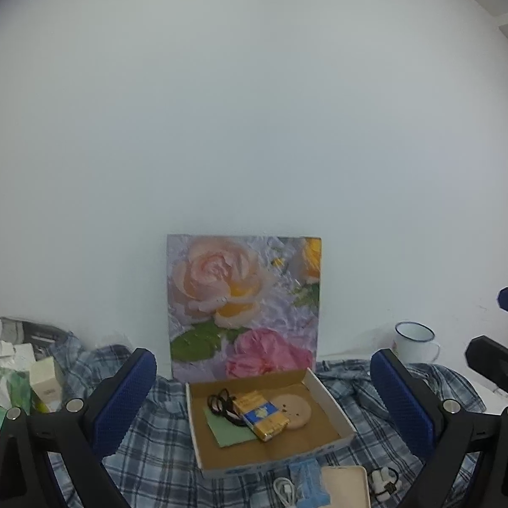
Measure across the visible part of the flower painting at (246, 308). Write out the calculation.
Real size ~ 29.8 cm
Edges: (168, 308), (318, 308)
Size in pixels = 318 - 168 = 150 px
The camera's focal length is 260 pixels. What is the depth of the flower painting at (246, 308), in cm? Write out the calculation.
Depth = focal length * real size / size in pixels = 260 * 29.8 / 150 = 51.7 cm
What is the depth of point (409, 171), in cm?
53.4
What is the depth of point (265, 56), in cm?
40.5
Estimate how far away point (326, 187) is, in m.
0.509
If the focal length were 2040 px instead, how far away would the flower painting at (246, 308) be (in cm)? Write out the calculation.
Depth = focal length * real size / size in pixels = 2040 * 29.8 / 150 = 405.3 cm
